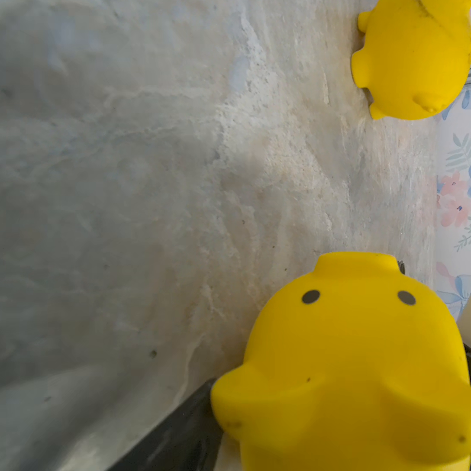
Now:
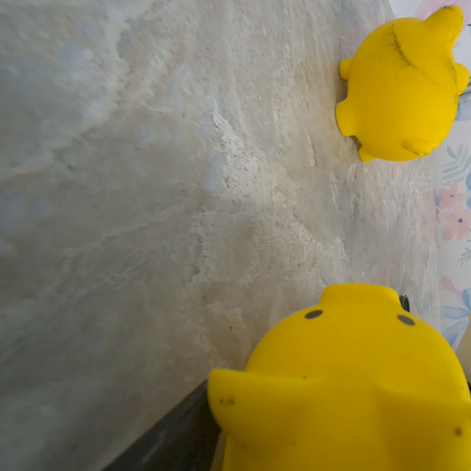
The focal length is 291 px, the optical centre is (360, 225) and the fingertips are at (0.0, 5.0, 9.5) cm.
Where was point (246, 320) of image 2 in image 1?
[257, 221]
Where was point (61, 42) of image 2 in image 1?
out of view
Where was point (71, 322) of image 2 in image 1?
[108, 155]
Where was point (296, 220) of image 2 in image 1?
[308, 148]
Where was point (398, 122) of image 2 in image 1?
[411, 73]
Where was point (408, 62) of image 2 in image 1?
[427, 13]
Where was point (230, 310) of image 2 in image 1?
[244, 205]
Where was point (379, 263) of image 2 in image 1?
[380, 222]
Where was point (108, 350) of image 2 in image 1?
[138, 194]
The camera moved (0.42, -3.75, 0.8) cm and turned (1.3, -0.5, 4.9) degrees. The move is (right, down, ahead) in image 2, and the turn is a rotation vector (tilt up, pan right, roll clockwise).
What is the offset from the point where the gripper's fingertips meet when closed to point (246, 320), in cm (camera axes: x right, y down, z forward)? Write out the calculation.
In image 1: (257, 221)
Lens distortion: small, but non-square pixels can throw off triangulation
Estimated depth: about 14.1 cm
Right of the camera: about -5.5 cm
Down from the camera: about 4.3 cm
Offset = (right, down, depth) - fingertips = (-5.5, 4.3, 14.1) - (0.0, 5.0, 9.5) = (-5.5, -0.7, 4.6) cm
Would the fingertips close on that exact spot? no
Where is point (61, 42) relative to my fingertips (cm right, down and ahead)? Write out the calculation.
In image 1: out of view, so can't triangulate
Estimated depth: about 8.7 cm
Right of the camera: about -8.9 cm
Down from the camera: about -5.1 cm
Offset = (right, down, depth) - fingertips = (-8.9, -5.1, 8.7) - (0.0, 5.0, 9.5) = (-8.9, -10.1, -0.8) cm
Would the fingertips close on that exact spot? no
